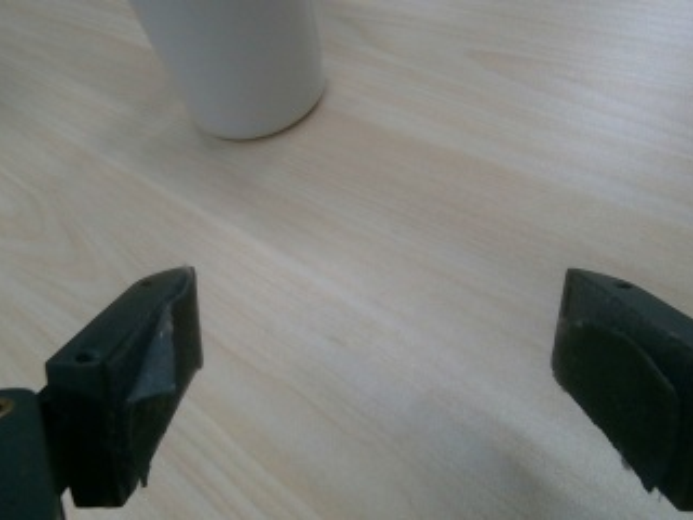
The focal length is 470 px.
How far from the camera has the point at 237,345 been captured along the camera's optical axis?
6.51 inches

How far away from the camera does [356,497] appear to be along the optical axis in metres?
0.132

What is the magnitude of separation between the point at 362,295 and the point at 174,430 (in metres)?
0.077

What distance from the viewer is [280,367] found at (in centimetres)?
15.8

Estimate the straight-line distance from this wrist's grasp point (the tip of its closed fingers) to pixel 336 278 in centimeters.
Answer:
6.3

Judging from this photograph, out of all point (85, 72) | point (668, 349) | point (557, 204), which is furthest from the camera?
point (85, 72)

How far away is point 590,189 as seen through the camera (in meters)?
0.178

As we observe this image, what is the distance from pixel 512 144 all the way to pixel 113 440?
7.18 inches

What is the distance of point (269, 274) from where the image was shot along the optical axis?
0.181 m

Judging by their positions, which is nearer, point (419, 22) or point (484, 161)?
point (484, 161)

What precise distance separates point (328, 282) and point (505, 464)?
82 millimetres

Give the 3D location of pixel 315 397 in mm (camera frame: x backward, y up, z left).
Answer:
(-150, -44, 10)

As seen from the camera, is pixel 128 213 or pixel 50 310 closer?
pixel 50 310

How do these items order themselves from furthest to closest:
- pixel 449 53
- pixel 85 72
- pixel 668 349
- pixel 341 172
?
pixel 85 72 > pixel 449 53 > pixel 341 172 > pixel 668 349

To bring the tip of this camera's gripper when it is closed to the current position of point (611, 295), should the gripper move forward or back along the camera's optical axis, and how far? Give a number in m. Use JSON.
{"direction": "back", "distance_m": 0.030}

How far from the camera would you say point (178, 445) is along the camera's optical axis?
14.8 cm

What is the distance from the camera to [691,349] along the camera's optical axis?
6.8cm

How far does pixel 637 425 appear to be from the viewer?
7.7cm

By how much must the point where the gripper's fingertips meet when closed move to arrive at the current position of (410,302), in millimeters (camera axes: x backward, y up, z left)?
(-52, -8, -17)

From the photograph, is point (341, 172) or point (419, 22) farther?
point (419, 22)

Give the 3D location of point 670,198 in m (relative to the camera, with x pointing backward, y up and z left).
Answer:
(-0.169, 0.022, -0.115)

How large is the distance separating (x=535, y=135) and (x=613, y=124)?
0.031 meters

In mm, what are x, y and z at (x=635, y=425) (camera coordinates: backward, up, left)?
(-77, -27, -47)

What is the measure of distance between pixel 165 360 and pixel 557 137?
0.178m

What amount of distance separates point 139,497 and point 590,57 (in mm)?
254

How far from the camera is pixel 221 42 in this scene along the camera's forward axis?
0.592 feet

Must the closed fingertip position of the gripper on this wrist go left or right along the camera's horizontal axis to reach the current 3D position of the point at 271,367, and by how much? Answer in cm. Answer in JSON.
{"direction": "left", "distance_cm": 3.1}
